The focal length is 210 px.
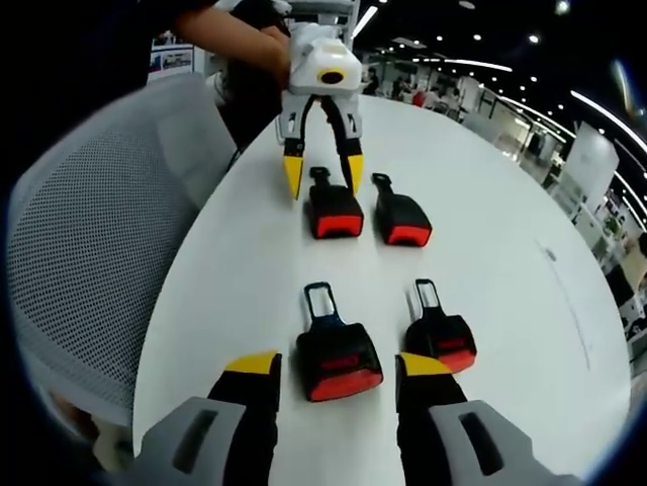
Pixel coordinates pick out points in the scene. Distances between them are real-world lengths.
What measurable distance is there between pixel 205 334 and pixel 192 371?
34mm

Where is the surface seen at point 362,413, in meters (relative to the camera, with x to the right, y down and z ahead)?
(0.022, 0.114, 0.119)

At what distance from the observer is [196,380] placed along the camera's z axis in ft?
0.382

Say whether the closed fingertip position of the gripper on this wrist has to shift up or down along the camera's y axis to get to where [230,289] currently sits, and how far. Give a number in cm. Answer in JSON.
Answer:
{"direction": "up", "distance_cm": 2.8}

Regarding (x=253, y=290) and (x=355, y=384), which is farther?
(x=253, y=290)

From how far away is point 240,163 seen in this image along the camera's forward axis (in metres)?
0.332

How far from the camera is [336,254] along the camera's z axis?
0.214 meters

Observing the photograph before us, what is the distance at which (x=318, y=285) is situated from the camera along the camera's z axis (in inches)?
6.96

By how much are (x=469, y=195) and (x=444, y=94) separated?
4579 millimetres

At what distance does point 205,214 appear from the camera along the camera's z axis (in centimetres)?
23.6

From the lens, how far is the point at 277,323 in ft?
0.524

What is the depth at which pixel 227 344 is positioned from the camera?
0.463 ft

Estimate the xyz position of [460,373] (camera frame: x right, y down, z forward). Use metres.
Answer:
(0.112, 0.105, 0.139)

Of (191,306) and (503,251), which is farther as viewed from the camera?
(503,251)

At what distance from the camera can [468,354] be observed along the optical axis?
12.0 cm

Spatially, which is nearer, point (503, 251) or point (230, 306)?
point (230, 306)

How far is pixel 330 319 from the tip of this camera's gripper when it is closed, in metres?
0.028

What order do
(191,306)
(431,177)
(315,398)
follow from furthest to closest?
(431,177) → (191,306) → (315,398)

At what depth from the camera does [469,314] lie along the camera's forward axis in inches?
7.06

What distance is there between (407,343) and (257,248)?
0.166m

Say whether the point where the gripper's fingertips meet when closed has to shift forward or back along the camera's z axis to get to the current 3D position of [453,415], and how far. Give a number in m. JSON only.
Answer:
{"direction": "back", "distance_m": 0.079}

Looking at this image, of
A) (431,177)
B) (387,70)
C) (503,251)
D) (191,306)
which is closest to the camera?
(191,306)

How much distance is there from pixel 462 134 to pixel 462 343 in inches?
44.93

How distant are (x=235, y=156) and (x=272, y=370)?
393mm

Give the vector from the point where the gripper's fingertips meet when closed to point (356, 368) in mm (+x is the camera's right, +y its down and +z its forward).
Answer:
(11, 8, -11)

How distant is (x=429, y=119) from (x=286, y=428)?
125.2 centimetres

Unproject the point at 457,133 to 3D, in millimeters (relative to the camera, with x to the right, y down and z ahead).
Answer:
(632, -592, 821)
